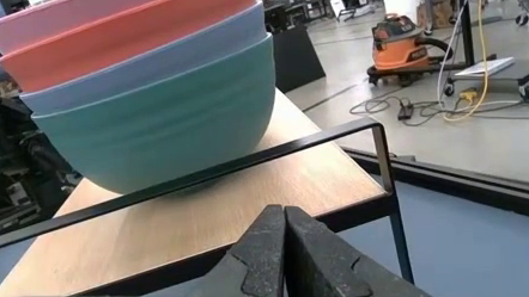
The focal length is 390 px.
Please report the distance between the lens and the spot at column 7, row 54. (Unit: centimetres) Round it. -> 18 cm
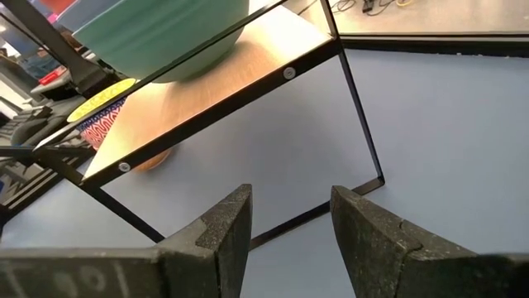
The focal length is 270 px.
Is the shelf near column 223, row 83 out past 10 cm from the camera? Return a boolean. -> true
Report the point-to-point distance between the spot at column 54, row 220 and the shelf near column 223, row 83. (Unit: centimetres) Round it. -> 58 cm
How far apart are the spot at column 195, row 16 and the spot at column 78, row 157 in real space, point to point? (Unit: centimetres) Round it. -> 75 cm
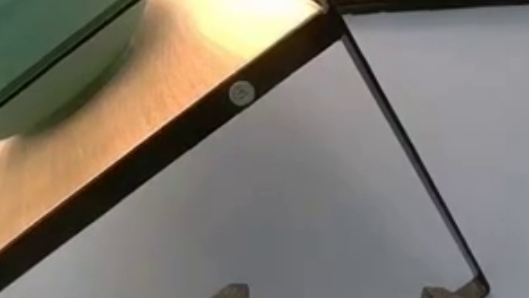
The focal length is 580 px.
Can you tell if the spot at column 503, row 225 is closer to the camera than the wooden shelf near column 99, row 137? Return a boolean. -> false
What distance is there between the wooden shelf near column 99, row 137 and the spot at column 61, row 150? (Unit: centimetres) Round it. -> 2 cm
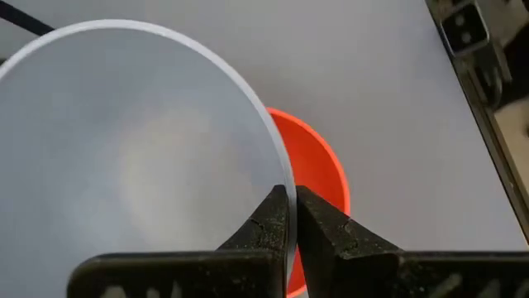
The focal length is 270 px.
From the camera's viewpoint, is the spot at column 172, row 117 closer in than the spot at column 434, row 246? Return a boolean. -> true
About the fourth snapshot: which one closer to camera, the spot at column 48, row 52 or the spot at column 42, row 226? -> the spot at column 48, row 52
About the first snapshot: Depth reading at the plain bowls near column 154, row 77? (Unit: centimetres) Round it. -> 18 cm
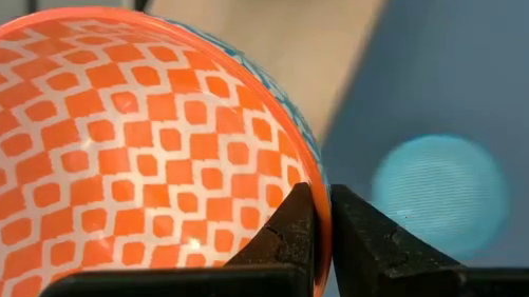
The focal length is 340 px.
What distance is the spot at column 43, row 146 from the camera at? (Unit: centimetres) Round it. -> 15 cm
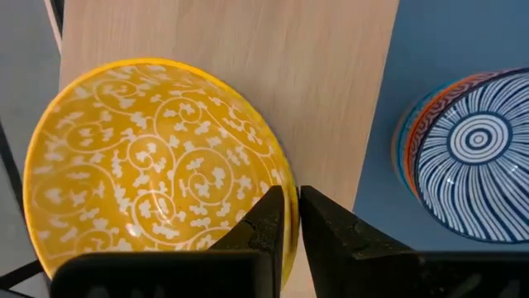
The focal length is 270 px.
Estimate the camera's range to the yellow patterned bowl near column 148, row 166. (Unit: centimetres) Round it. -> 15 cm
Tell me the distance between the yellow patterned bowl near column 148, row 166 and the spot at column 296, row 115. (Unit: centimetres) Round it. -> 8 cm
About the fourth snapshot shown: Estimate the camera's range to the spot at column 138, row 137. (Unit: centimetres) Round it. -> 14 cm
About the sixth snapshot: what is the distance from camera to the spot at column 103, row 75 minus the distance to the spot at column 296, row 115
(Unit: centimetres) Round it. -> -3 cm
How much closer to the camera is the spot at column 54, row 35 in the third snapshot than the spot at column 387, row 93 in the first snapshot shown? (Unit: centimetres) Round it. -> 390 cm
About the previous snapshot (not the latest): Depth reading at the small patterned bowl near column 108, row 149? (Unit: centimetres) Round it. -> 15 cm
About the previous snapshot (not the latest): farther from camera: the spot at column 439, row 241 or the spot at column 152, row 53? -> the spot at column 439, row 241
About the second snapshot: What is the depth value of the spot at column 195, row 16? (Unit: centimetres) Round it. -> 18 cm
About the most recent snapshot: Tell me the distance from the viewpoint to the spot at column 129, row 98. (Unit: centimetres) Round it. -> 13 cm
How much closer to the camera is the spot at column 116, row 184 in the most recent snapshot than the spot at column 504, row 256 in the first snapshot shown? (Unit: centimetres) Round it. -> 19 cm
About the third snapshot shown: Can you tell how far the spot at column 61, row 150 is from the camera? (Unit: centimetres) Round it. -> 22 cm
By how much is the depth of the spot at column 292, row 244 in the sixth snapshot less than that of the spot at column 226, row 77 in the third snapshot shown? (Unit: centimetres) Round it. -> 9 cm
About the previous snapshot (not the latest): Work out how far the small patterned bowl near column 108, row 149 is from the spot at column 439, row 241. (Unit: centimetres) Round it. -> 30 cm
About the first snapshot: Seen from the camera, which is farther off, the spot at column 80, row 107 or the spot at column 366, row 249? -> the spot at column 366, row 249
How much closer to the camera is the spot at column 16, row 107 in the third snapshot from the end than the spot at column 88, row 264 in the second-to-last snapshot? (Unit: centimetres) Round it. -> 4 cm
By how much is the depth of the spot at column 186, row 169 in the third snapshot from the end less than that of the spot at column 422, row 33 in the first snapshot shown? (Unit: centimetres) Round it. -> 424 cm
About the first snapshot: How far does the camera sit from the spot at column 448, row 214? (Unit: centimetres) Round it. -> 41 cm
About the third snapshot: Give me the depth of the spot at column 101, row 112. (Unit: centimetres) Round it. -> 23 cm
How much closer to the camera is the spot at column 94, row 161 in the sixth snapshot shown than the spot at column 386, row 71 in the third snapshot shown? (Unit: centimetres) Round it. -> 31 cm
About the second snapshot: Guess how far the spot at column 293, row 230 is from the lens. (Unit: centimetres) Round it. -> 27 cm
